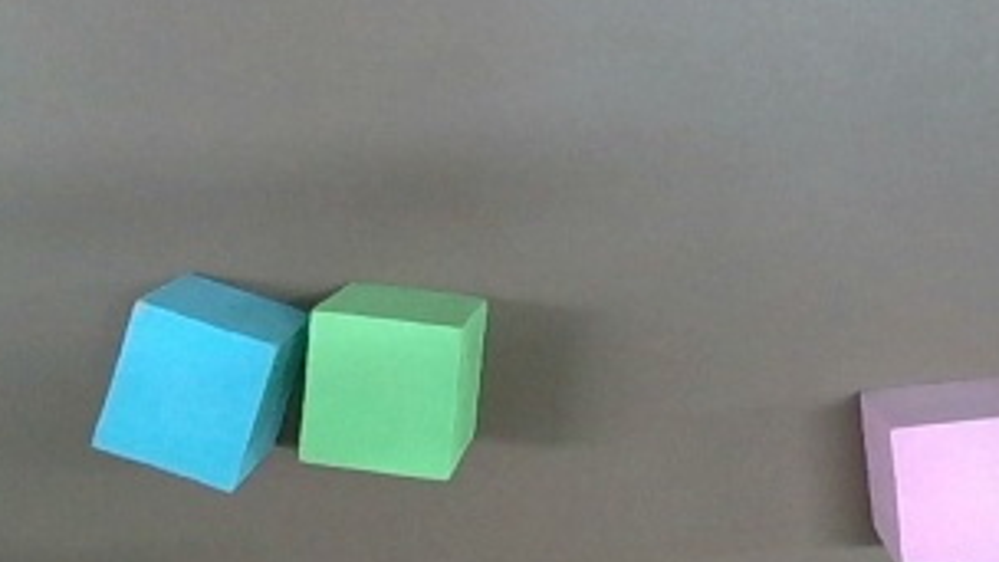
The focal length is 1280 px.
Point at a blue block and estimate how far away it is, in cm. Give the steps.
Pixel: (195, 379)
Edges: (173, 472), (233, 287)
Apparent size = sqrt((233 - 173)^2 + (472 - 287)^2) = 194 px
Actual size: about 7.7 cm
Depth = focal length * actual size / apparent size = 1280 * 7.7 / 194 = 50.8 cm
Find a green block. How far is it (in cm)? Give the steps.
Pixel: (392, 379)
Edges: (382, 475), (403, 286)
Apparent size = sqrt((403 - 382)^2 + (475 - 286)^2) = 190 px
Actual size: about 7.6 cm
Depth = focal length * actual size / apparent size = 1280 * 7.6 / 190 = 51.2 cm
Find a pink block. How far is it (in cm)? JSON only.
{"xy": [974, 474], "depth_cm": 48.7}
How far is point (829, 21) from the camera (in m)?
0.536
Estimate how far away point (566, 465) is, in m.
0.550
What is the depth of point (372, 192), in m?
0.545
